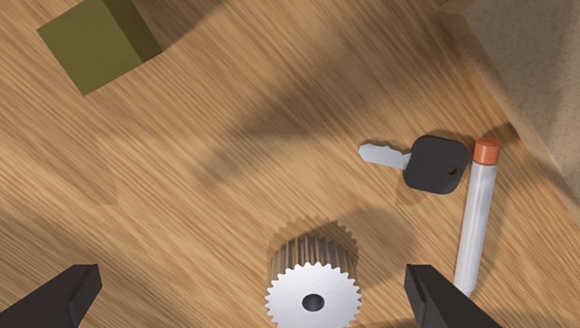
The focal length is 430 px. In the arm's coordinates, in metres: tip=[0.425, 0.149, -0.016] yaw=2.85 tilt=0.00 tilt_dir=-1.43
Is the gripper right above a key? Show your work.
Key: at (423, 162)
Going straight down, the gripper lands at: (258, 228)
Gap right in the picture: about 0.065 m
Gap up in the picture: about 0.031 m
Picture right, in the arm's axes = (cos(yaw), sin(yaw)) = (cos(2.85), sin(2.85)) = (-0.958, 0.287)
Picture up, in the arm's axes = (-sin(yaw), cos(yaw)) = (-0.287, -0.958)
Move = gap right * picture right + gap up * picture up = 0.065 * (-0.958, 0.287) + 0.031 * (-0.287, -0.958) = (-0.071, -0.011) m
New position = tip + move = (0.425, 0.149) + (-0.071, -0.011) = (0.354, 0.138) m
Length of the move = sqrt((-0.071)^2 + (-0.011)^2) = 0.072 m
Lined up (within 0.02 m)? 0.072 >= 0.02, so no
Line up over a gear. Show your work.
Gear: at (312, 275)
Going straight down, the gripper lands at: (258, 228)
Gap right in the picture: about 0.023 m
Gap up in the picture: about -0.010 m
Picture right, in the arm's axes = (cos(yaw), sin(yaw)) = (cos(2.85), sin(2.85)) = (-0.958, 0.287)
Picture up, in the arm's axes = (-sin(yaw), cos(yaw)) = (-0.287, -0.958)
Move = gap right * picture right + gap up * picture up = 0.023 * (-0.958, 0.287) + (-0.010) * (-0.287, -0.958) = (-0.019, 0.016) m
New position = tip + move = (0.425, 0.149) + (-0.019, 0.016) = (0.406, 0.165) m
Length of the move = sqrt((-0.019)^2 + 0.016^2) = 0.025 m
Lined up before the move (within 0.02 m)? 0.025 >= 0.02, so no
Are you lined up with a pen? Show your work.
Pen: at (477, 212)
Going straight down, the gripper lands at: (258, 228)
Gap right in the picture: about 0.086 m
Gap up in the picture: about 0.012 m
Picture right, in the arm's axes = (cos(yaw), sin(yaw)) = (cos(2.85), sin(2.85)) = (-0.958, 0.287)
Picture up, in the arm's axes = (-sin(yaw), cos(yaw)) = (-0.287, -0.958)
Move = gap right * picture right + gap up * picture up = 0.086 * (-0.958, 0.287) + 0.012 * (-0.287, -0.958) = (-0.086, 0.013) m
New position = tip + move = (0.425, 0.149) + (-0.086, 0.013) = (0.339, 0.162) m
Length of the move = sqrt((-0.086)^2 + 0.013^2) = 0.087 m
Lined up (within 0.02 m)? 0.087 >= 0.02, so no
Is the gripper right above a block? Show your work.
Block: at (99, 42)
Going straight down, the gripper lands at: (258, 228)
Gap right in the picture: about -0.043 m
Gap up in the picture: about 0.078 m
Picture right, in the arm's axes = (cos(yaw), sin(yaw)) = (cos(2.85), sin(2.85)) = (-0.958, 0.287)
Picture up, in the arm's axes = (-sin(yaw), cos(yaw)) = (-0.287, -0.958)
Move = gap right * picture right + gap up * picture up = -0.043 * (-0.958, 0.287) + 0.078 * (-0.287, -0.958) = (0.019, -0.087) m
New position = tip + move = (0.425, 0.149) + (0.019, -0.087) = (0.444, 0.062) m
Length of the move = sqrt(0.019^2 + (-0.087)^2) = 0.089 m
Lined up (within 0.02 m)? 0.089 >= 0.02, so no
